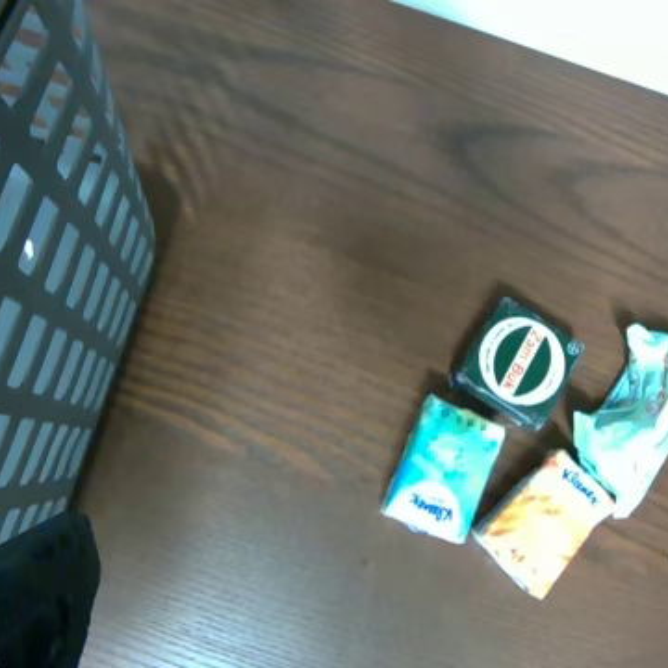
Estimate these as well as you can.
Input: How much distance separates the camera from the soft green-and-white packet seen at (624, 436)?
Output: 36.3 centimeters, roughly.
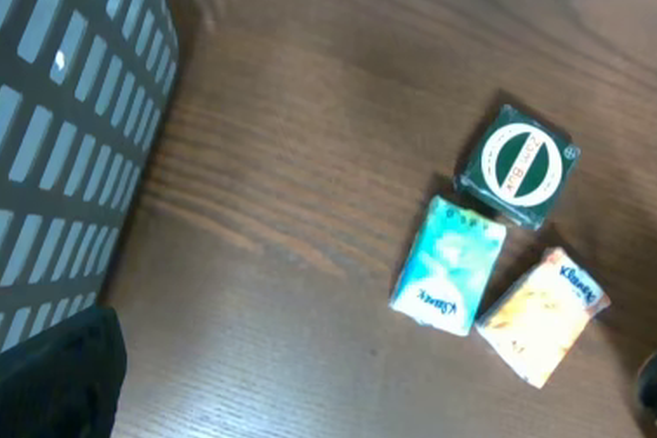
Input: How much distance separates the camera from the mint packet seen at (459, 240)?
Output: 35.5 centimeters, roughly.
